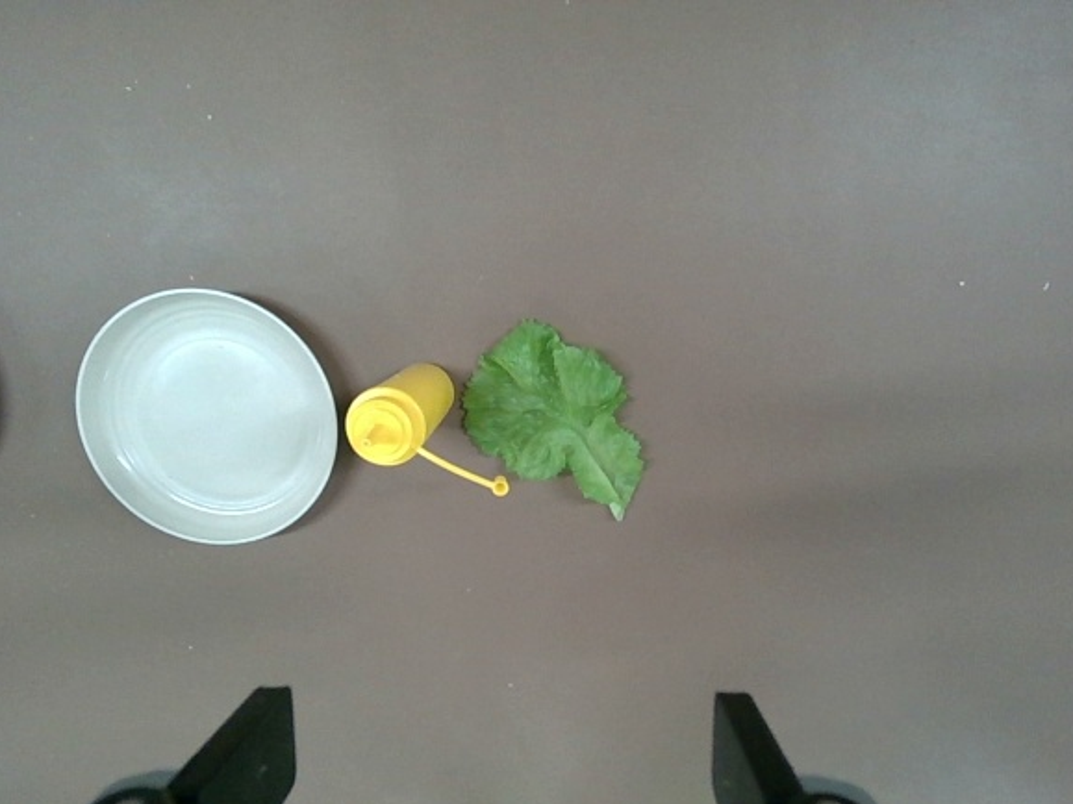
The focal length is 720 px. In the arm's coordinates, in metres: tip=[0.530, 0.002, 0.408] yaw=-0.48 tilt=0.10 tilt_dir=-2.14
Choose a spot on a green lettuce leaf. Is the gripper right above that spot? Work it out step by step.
Green lettuce leaf: at (542, 397)
Where the gripper would land: (541, 414)
Gap right in the picture: about 0.000 m
Gap up in the picture: about 0.013 m
Picture right, in the arm's axes = (cos(yaw), sin(yaw)) = (cos(-0.48), sin(-0.48)) = (0.887, -0.462)
Picture up, in the arm's axes = (-sin(yaw), cos(yaw)) = (0.462, 0.887)
Move = gap right * picture right + gap up * picture up = 0.000 * (0.887, -0.462) + 0.013 * (0.462, 0.887) = (0.006, 0.012) m
New position = tip + move = (0.530, 0.002) + (0.006, 0.012) = (0.536, 0.014) m
Distance to move = sqrt(0.006^2 + 0.012^2) = 0.013 m
Lined up (within 0.02 m)? 0.013 < 0.02, so yes
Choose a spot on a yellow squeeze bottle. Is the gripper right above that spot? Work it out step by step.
Yellow squeeze bottle: at (393, 417)
Where the gripper would land: (541, 414)
Gap right in the picture: about -0.082 m
Gap up in the picture: about 0.024 m
Picture right, in the arm's axes = (cos(yaw), sin(yaw)) = (cos(-0.48), sin(-0.48)) = (0.887, -0.462)
Picture up, in the arm's axes = (-sin(yaw), cos(yaw)) = (0.462, 0.887)
Move = gap right * picture right + gap up * picture up = -0.082 * (0.887, -0.462) + 0.024 * (0.462, 0.887) = (-0.062, 0.059) m
New position = tip + move = (0.530, 0.002) + (-0.062, 0.059) = (0.468, 0.061) m
Distance to move = sqrt((-0.062)^2 + 0.059^2) = 0.086 m
Lined up (within 0.02 m)? 0.086 >= 0.02, so no
